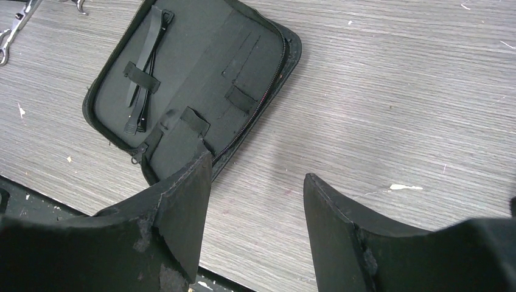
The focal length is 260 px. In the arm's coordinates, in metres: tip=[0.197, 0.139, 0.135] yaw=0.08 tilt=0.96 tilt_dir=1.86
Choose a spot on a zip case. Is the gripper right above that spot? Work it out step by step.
Zip case: at (203, 60)
Going straight down, the gripper lands at: (291, 168)
Offset right in the picture ~ -0.093 m
Offset up in the picture ~ 0.117 m
Picture right, in the arm's axes = (cos(yaw), sin(yaw)) = (cos(0.08), sin(0.08)) = (0.997, 0.080)
Picture up, in the arm's axes = (-sin(yaw), cos(yaw)) = (-0.080, 0.997)
Move = offset right * picture right + offset up * picture up = -0.093 * (0.997, 0.080) + 0.117 * (-0.080, 0.997) = (-0.102, 0.109) m
New position = tip + move = (0.197, 0.139) + (-0.102, 0.109) = (0.095, 0.248) m
Distance to move = sqrt((-0.102)**2 + 0.109**2) = 0.149 m
Lined up (within 0.02 m)? 0.149 >= 0.02, so no
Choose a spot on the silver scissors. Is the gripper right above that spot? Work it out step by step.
Silver scissors: at (22, 16)
Going straight down, the gripper lands at: (291, 168)
Offset right in the picture ~ -0.379 m
Offset up in the picture ~ 0.209 m
Picture right, in the arm's axes = (cos(yaw), sin(yaw)) = (cos(0.08), sin(0.08)) = (0.997, 0.080)
Picture up, in the arm's axes = (-sin(yaw), cos(yaw)) = (-0.080, 0.997)
Move = offset right * picture right + offset up * picture up = -0.379 * (0.997, 0.080) + 0.209 * (-0.080, 0.997) = (-0.395, 0.178) m
New position = tip + move = (0.197, 0.139) + (-0.395, 0.178) = (-0.198, 0.317) m
Distance to move = sqrt((-0.395)**2 + 0.178**2) = 0.433 m
Lined up (within 0.02 m)? 0.433 >= 0.02, so no
